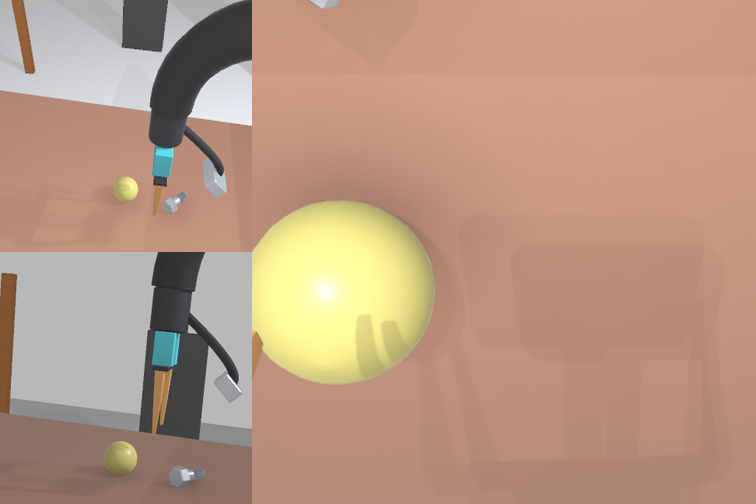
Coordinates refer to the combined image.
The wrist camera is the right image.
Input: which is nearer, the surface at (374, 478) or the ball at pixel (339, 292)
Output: The ball at pixel (339, 292).
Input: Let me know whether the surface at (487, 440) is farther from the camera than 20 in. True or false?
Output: False.
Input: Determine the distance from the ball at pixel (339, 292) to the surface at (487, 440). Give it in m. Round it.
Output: 0.18 m.
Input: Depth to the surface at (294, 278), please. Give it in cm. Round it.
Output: 18 cm.
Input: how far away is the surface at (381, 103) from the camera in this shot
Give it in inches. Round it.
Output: 8 in.
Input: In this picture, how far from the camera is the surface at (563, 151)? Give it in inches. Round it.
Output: 8 in.
